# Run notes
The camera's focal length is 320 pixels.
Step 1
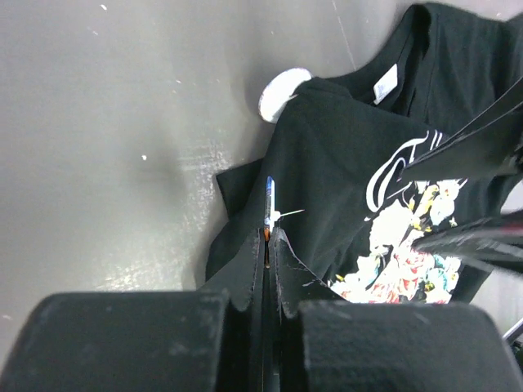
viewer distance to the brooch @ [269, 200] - 0.140 m.
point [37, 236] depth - 0.171 m.
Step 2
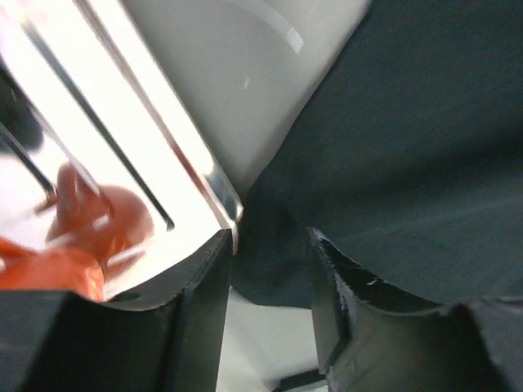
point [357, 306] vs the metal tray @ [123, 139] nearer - Point [357, 306].
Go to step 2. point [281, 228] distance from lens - 0.175 m.
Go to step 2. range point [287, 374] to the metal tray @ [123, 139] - 0.199 m.
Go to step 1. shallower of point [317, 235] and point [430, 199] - Point [317, 235].
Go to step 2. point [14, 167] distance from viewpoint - 0.159 m.
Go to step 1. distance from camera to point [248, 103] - 0.226 m.
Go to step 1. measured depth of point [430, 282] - 0.364 m.
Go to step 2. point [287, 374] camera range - 0.235 m.
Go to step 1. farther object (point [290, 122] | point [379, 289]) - Point [379, 289].
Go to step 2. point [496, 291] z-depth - 0.196 m.
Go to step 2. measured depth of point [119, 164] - 0.158 m.
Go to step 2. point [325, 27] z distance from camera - 0.131 m.
